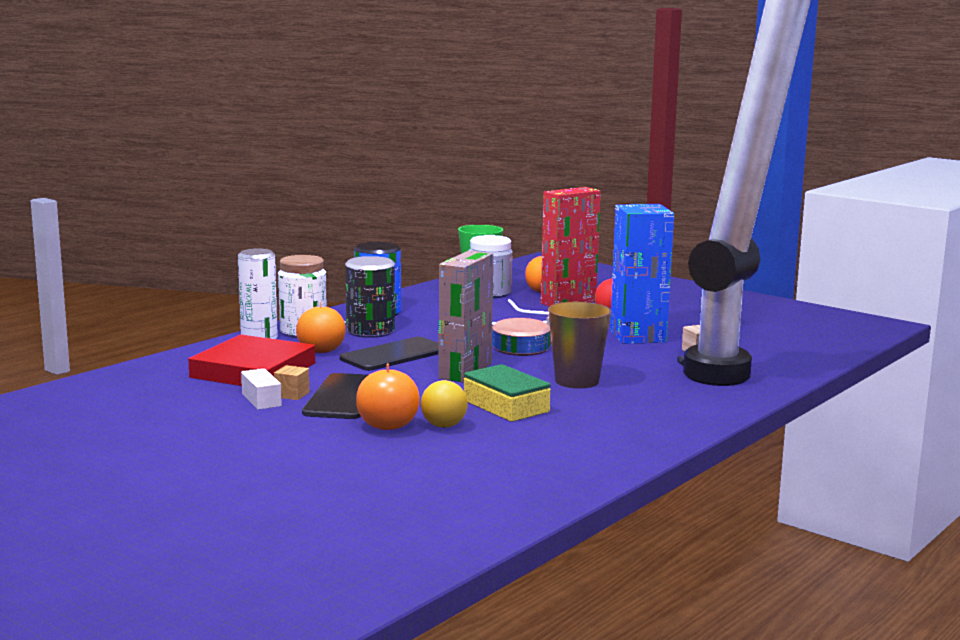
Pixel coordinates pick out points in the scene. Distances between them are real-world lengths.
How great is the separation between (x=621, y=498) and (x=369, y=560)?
300 mm

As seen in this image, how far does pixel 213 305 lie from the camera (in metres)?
5.33

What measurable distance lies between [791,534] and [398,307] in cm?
165.6

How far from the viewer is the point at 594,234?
2068 mm

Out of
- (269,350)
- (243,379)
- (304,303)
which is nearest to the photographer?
(243,379)

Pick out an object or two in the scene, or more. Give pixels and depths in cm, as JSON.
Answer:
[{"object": "can", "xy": [370, 296], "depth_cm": 186.1}]

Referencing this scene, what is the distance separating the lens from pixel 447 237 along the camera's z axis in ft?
17.12

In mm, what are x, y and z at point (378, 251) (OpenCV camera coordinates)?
(-158, -107, 1954)

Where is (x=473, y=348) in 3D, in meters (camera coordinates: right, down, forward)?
(-0.009, 0.039, 1.700)

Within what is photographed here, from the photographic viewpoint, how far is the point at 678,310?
2.06 meters

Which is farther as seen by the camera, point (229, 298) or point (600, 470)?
point (229, 298)

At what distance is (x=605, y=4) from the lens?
15.850 feet

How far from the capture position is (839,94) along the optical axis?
4726 millimetres

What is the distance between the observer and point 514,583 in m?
2.96

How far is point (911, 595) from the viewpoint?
2.93 m

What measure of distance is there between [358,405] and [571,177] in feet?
11.95

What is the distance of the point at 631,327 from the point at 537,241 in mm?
3291
